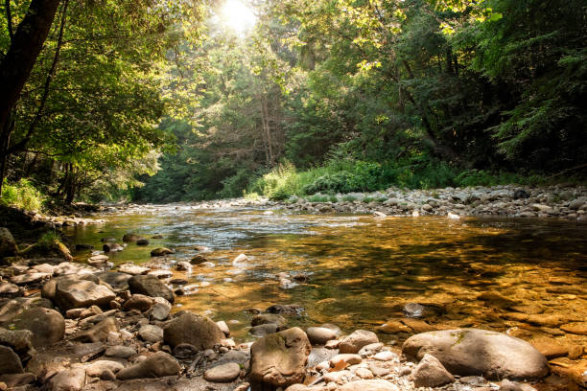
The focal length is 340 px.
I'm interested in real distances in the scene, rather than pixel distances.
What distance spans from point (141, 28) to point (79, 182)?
1296cm

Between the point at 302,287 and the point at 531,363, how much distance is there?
2250mm

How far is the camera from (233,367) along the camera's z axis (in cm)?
209

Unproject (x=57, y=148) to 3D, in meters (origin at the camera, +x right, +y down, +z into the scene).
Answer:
(-4.63, -0.93, 6.69)

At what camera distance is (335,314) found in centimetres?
300

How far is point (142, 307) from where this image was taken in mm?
3236

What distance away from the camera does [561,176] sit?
10.8 metres

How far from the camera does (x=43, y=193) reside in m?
13.0

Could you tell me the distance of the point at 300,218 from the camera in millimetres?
10414

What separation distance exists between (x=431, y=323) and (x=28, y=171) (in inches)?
513

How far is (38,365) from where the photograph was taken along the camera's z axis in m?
2.12

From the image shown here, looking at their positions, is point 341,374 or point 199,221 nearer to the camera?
point 341,374

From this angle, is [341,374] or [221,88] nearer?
[341,374]

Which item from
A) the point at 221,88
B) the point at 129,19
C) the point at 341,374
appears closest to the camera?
the point at 341,374

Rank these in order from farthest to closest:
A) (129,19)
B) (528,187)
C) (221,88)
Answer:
(221,88)
(528,187)
(129,19)

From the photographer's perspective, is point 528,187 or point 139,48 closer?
point 139,48

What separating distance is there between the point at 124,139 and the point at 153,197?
33.2 meters

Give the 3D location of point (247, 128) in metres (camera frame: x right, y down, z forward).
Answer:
(-3.87, -5.66, 29.02)

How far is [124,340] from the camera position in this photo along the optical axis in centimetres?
255

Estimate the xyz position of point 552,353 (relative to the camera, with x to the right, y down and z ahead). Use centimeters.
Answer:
(164, 100, 215)

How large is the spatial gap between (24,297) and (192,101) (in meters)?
6.33

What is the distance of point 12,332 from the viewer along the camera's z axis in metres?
2.18

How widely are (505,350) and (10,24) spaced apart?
5.29 m
